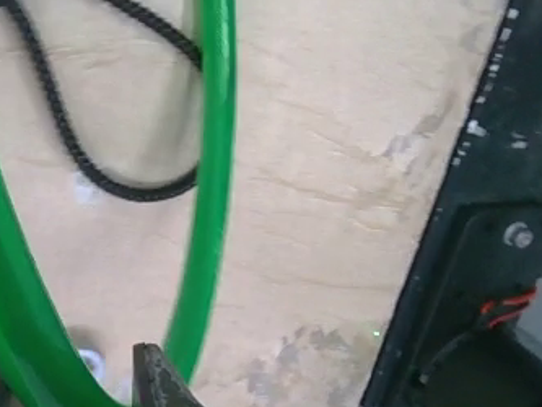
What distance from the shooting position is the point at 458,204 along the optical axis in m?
0.373

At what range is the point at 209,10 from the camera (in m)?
0.243

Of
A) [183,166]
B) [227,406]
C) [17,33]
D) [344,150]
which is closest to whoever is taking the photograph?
[17,33]

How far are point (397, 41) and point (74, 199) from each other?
0.148 metres

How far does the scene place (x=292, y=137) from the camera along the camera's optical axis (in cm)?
30.1

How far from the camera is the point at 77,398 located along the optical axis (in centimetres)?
10.7

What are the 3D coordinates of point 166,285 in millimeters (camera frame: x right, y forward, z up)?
(-46, 302, -36)

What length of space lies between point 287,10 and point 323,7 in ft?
0.052

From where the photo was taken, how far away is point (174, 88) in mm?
261

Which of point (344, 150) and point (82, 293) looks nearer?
point (82, 293)

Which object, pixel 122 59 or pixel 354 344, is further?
pixel 354 344

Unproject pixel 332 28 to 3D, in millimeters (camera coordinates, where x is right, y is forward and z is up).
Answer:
(22, 287, 68)

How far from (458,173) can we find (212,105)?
154 millimetres

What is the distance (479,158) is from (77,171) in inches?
7.91

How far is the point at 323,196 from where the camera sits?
32.6 centimetres

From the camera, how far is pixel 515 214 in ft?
1.310

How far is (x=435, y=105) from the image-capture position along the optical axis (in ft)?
1.103

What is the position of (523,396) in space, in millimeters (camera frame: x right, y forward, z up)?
(118, 364, -93)

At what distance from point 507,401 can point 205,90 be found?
224 mm

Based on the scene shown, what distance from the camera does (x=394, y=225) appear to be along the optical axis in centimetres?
36.0

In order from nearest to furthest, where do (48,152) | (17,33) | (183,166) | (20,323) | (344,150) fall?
(20,323), (17,33), (48,152), (183,166), (344,150)

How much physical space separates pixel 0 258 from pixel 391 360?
341 millimetres
